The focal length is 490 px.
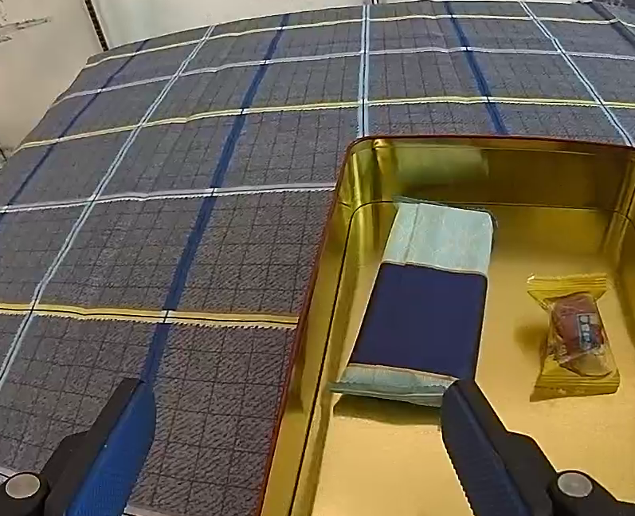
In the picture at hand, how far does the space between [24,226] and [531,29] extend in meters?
0.550

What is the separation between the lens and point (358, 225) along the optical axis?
275 mm

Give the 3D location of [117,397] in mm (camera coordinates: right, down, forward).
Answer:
(-44, 31, 99)

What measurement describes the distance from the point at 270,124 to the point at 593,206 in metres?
0.252

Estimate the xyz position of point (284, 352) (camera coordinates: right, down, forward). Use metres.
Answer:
(-0.016, 0.046, 0.234)

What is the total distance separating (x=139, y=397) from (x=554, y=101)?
38.6cm

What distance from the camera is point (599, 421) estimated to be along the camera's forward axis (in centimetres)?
18.2

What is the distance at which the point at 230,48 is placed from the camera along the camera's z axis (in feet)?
1.758

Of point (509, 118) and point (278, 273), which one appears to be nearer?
point (278, 273)

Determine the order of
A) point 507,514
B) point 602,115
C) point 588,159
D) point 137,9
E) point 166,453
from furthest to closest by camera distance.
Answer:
point 137,9 → point 602,115 → point 588,159 → point 166,453 → point 507,514

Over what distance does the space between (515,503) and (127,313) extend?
242mm

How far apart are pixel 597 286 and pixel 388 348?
0.106 meters

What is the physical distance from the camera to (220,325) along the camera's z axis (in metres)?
0.251

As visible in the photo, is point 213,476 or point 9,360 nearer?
point 213,476

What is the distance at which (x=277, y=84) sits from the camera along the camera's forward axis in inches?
17.37

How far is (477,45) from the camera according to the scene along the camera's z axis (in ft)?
1.475

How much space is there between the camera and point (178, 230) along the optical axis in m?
0.311

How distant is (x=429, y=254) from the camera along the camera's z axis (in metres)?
0.241

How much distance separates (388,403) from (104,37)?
2.823 feet

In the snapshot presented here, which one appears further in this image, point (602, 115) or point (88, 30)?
point (88, 30)

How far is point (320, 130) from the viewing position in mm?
369

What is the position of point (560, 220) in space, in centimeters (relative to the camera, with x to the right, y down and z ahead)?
(14.4, -2.2, 26.4)

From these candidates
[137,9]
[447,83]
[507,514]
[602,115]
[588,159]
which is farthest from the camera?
[137,9]
